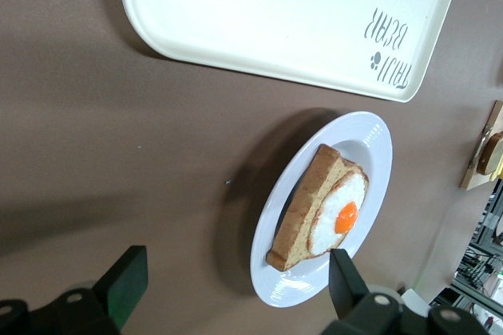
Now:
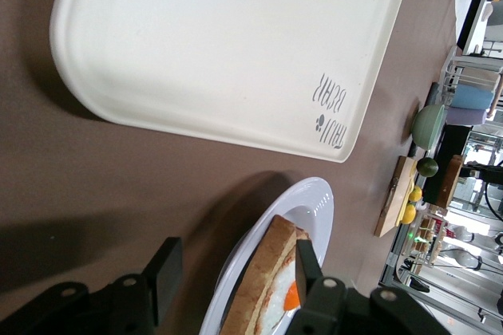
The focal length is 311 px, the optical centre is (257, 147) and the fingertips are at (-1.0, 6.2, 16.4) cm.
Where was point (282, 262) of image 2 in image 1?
[330, 188]
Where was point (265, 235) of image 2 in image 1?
[312, 162]
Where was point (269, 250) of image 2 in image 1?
[315, 174]
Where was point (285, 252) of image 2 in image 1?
[331, 178]
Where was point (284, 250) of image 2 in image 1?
[329, 175]
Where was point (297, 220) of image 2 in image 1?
[349, 154]
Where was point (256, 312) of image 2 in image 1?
[306, 227]
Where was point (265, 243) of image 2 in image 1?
[312, 168]
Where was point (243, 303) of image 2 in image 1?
[292, 217]
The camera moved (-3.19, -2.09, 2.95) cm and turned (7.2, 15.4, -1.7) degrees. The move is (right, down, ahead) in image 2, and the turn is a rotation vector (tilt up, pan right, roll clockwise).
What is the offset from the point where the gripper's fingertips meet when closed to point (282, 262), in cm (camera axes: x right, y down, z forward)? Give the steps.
Same point in image 1: (330, 188)
Lens distortion: small
Corrected for the turn = (330, 188) rotated by (-7.2, -15.4, 1.7) degrees = (244, 228)
Parallax in x = 244 - 282 = -38 px
Pixels from centre = 244 - 257 = -13 px
Depth = (focal length * move right - pixels from centre * move ahead) / parallax = (311 * (-3.19) - (-13) * 2.95) / (-38) = (-992.09 - (-38.35)) / (-38) = -953.74 / (-38) = 25.1 cm
Right of the camera = (x - centre x) * depth / focal length = (282 - 257) * 25.1 / 311 = 2.0 cm
Down from the camera = (y - centre y) * depth / focal length = (262 - 147) * 25.1 / 311 = 9.3 cm
From the fingertips = (right, down, depth) - fingertips = (2.0, 9.3, 25.1) - (-1.0, 6.2, 16.4) = (3.0, 3.1, 8.7) cm
Between the fingers? no
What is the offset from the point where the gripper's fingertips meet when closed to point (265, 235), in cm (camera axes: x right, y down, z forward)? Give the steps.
Same point in image 1: (312, 162)
Lens distortion: small
Corrected for the turn = (312, 162) rotated by (-7.2, -15.4, 1.7) degrees = (227, 202)
Parallax in x = 227 - 265 = -38 px
Pixels from centre = 227 - 257 = -30 px
Depth = (focal length * move right - pixels from centre * move ahead) / parallax = (311 * (-3.19) - (-30) * 2.95) / (-38) = (-992.09 - (-88.5)) / (-38) = -903.59 / (-38) = 23.8 cm
Right of the camera = (x - centre x) * depth / focal length = (265 - 257) * 23.8 / 311 = 0.6 cm
Down from the camera = (y - centre y) * depth / focal length = (235 - 147) * 23.8 / 311 = 6.7 cm
From the fingertips = (right, down, depth) - fingertips = (0.6, 6.7, 23.8) - (-1.0, 6.2, 16.4) = (1.6, 0.5, 7.4) cm
Between the fingers? no
